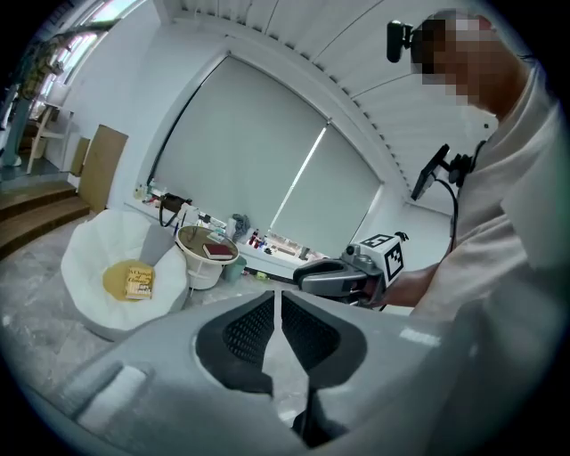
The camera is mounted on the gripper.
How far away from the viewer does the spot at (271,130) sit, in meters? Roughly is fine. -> 1.54 m.
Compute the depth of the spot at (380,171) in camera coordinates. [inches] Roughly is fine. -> 88 in.
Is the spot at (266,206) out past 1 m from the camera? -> Yes.
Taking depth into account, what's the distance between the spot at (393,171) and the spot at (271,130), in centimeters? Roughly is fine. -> 237 cm.
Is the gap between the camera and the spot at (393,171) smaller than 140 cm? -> No.
